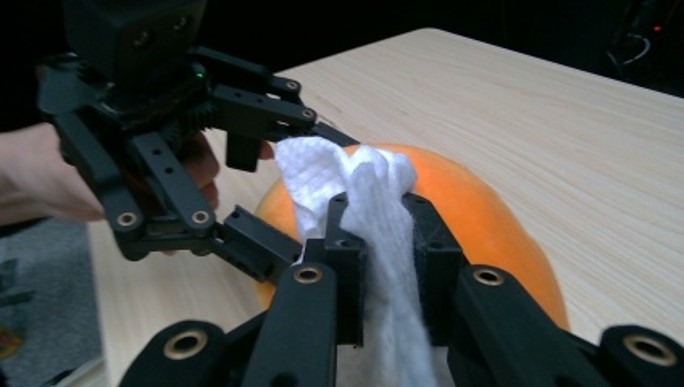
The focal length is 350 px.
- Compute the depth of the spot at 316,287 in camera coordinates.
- 6.5 cm or so.
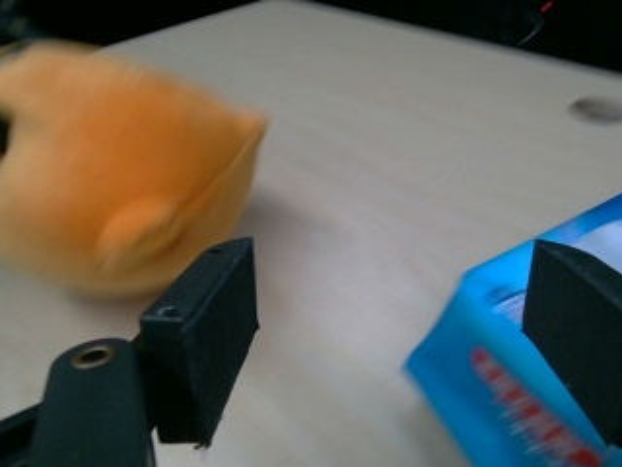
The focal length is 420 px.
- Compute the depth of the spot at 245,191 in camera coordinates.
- 23.3 cm or so.
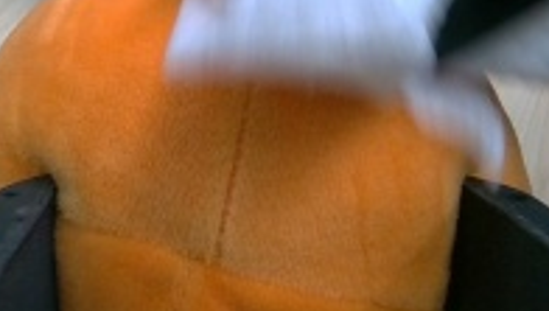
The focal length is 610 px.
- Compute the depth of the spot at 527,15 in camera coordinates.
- 8.5 cm or so.
